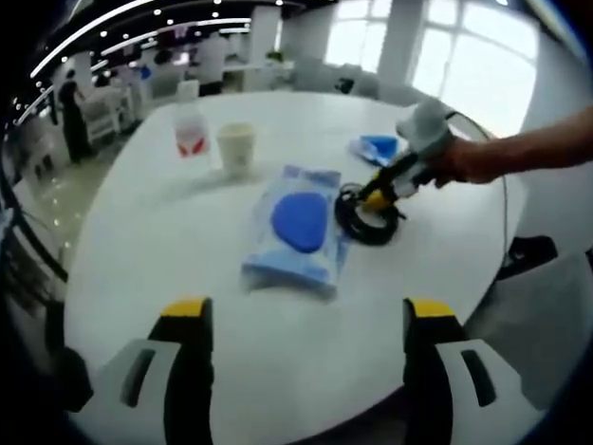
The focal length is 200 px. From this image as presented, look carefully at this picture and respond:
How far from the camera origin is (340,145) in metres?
0.488

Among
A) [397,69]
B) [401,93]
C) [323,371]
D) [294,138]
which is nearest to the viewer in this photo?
[323,371]

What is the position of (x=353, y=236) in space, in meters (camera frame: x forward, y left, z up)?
(0.270, -0.078, -0.020)

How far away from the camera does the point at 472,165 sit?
18.6cm

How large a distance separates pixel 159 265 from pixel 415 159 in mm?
373

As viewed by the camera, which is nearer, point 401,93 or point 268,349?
point 268,349

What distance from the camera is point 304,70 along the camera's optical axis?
2.049 metres

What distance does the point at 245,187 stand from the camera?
0.328 m

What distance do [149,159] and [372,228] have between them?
1.627 ft

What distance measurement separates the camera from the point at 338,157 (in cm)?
44.0

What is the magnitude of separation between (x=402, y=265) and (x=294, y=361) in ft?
0.617

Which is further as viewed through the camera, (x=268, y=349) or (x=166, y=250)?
(x=166, y=250)

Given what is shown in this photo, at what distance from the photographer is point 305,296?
0.689 feet

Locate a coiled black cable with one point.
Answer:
[362,215]

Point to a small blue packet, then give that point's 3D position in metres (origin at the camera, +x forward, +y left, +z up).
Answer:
[378, 147], at (0.441, -0.198, 0.183)

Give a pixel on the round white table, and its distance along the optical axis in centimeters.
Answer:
[277,375], 14.8 centimeters

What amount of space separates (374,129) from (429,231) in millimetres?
492

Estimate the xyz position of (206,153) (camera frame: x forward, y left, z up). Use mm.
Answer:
(284, 143, 108)

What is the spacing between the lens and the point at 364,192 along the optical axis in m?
0.311

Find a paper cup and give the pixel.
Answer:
(235, 145)

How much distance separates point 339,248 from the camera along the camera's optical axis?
0.830ft

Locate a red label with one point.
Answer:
[190,128]
